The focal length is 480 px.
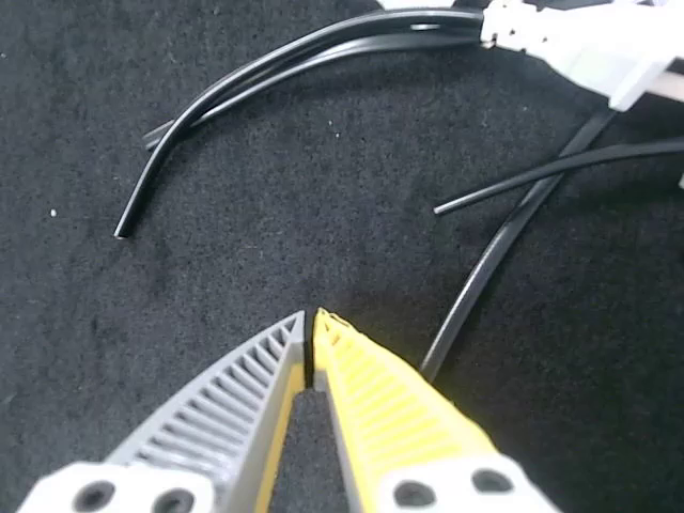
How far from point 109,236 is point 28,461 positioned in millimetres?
77

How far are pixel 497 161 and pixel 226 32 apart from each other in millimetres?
89

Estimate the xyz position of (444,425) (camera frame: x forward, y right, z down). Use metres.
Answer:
(0.087, 0.020, 0.031)

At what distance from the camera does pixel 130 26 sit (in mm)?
155

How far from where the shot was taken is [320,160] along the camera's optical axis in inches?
5.49

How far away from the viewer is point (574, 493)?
0.12 meters

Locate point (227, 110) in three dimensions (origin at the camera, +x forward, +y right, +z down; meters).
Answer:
(0.146, -0.031, -0.042)

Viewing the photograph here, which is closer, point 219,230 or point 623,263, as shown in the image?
point 623,263

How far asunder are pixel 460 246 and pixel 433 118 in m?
0.04

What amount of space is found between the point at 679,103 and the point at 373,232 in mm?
82

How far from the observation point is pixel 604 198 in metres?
0.12

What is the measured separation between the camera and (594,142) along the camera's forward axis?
124 mm

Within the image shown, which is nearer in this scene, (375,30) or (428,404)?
(428,404)

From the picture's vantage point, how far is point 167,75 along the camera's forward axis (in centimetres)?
15.2

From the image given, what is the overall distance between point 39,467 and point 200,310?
75 millimetres

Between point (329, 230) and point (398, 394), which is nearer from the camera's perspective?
point (398, 394)

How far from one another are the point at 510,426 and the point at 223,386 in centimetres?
7.4

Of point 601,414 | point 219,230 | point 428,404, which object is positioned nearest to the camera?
point 428,404

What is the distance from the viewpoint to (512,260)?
126 mm

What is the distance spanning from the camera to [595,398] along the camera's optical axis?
0.12 meters

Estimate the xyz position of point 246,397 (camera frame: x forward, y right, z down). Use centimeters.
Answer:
(9.5, -1.6, 2.9)

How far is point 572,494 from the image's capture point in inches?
4.76

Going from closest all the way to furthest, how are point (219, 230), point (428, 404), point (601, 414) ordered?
point (428, 404) < point (601, 414) < point (219, 230)
